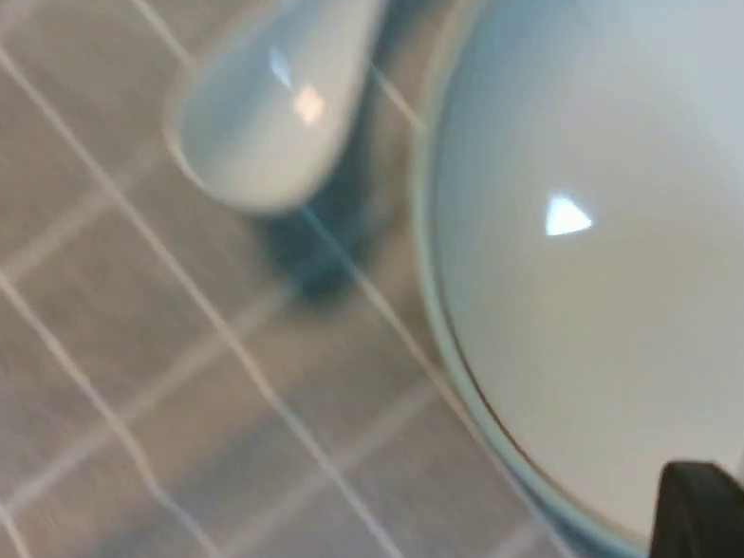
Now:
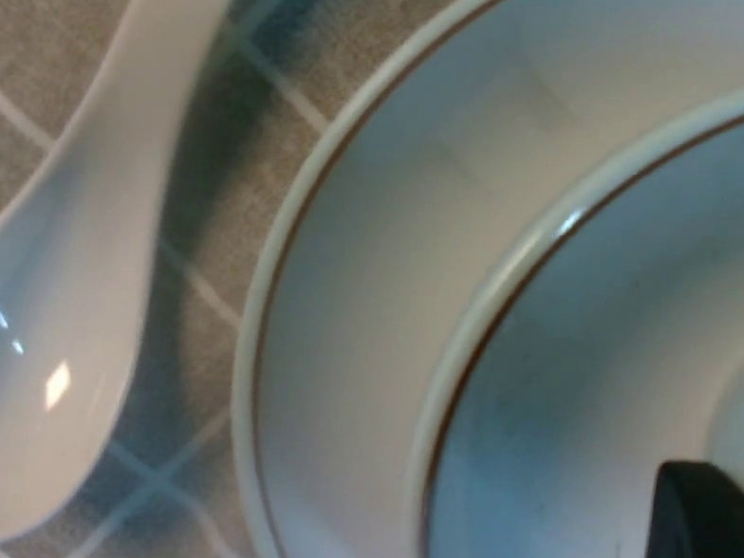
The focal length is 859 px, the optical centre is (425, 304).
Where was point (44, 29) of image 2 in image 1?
out of view
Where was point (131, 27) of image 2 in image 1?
out of view
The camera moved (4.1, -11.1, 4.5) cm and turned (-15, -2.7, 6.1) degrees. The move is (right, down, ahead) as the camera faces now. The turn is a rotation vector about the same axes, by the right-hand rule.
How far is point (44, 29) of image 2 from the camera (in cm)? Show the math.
In image 1: out of view, so can't triangulate
Estimated depth ~ 15.2 cm
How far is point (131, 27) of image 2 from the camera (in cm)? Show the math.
In image 1: out of view, so can't triangulate
Estimated depth ~ 15.1 cm
